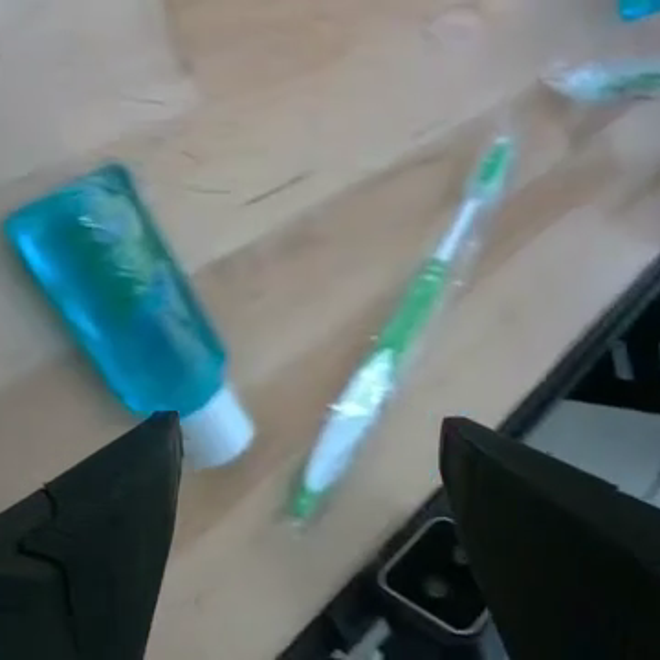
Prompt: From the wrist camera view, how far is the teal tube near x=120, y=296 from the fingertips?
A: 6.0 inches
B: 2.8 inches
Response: B

